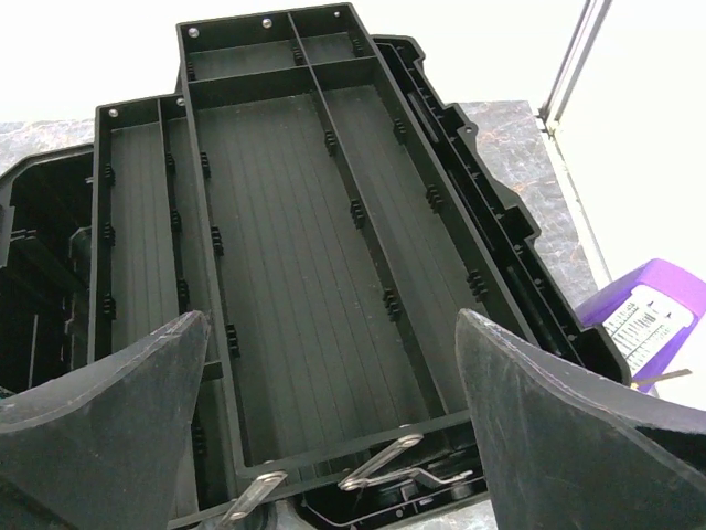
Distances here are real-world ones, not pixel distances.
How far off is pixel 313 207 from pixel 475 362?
0.207 m

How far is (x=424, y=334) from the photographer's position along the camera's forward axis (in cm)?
26.6

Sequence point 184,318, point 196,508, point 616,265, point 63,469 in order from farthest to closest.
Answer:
point 616,265
point 196,508
point 184,318
point 63,469

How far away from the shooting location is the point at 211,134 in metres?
0.354

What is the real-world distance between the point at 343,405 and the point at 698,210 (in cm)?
39.3

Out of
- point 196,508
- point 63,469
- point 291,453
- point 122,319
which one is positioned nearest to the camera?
point 63,469

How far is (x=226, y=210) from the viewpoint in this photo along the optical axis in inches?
12.30

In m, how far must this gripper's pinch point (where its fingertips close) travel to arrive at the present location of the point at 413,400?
0.116

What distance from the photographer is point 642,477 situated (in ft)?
0.200

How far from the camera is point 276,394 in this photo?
244 millimetres

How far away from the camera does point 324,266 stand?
29.0 centimetres

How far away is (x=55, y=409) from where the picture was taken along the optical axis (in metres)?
0.073

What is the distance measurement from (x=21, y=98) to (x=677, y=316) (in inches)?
31.48

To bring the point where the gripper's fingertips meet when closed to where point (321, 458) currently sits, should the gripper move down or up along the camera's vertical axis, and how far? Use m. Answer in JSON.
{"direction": "down", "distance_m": 0.065}

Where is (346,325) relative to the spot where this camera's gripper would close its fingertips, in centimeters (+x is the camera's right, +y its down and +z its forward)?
(0.3, 1.6, 11.9)

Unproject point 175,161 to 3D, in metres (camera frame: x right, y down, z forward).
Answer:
(-0.160, -0.093, 0.424)

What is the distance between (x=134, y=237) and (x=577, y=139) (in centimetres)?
56.6

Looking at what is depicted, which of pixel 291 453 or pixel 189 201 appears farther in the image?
pixel 189 201

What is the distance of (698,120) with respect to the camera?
0.437 meters

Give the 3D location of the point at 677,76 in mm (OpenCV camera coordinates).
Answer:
(306, -178, 459)

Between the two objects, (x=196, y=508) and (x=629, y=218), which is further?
(x=629, y=218)

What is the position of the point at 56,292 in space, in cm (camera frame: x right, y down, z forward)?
(-30.8, 2.8, 48.1)

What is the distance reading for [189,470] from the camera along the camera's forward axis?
26.1cm

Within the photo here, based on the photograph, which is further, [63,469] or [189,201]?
[189,201]

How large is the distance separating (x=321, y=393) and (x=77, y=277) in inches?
15.47

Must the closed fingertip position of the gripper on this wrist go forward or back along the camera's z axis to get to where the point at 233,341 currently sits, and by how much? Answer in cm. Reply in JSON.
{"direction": "forward", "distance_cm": 10.2}

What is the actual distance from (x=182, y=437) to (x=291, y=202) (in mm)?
213
